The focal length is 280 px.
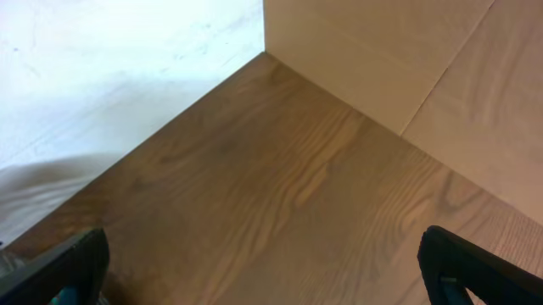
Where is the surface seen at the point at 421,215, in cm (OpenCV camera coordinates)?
(28.8, 12.2, 51.8)

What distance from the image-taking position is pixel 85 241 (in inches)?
3.23

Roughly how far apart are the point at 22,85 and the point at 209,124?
330mm

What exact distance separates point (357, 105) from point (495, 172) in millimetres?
287

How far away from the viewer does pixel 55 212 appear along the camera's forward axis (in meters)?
0.542

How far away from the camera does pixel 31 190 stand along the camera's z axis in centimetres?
48.5

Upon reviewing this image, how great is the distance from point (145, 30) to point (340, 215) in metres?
0.480

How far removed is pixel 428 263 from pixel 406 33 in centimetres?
44.7

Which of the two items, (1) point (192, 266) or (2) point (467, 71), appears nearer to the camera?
(2) point (467, 71)

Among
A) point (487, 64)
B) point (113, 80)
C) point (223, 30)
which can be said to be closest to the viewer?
point (487, 64)

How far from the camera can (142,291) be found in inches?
18.39

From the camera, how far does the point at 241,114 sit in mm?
646

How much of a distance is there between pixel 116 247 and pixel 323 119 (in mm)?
494

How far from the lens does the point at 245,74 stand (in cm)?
70.8

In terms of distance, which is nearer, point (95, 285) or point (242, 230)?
point (95, 285)

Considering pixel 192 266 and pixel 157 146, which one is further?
pixel 157 146

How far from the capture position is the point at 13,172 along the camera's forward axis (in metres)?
0.443

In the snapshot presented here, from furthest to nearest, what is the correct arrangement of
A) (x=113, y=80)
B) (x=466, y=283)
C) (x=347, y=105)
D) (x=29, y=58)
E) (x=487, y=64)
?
(x=347, y=105), (x=113, y=80), (x=487, y=64), (x=29, y=58), (x=466, y=283)

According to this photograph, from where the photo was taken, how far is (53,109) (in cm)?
43.0

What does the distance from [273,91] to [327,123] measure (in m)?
0.158

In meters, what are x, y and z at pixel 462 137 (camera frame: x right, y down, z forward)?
(0.354, -0.025, 0.498)

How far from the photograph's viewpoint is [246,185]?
0.557m

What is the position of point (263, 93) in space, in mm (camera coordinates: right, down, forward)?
(-14, -141, 675)
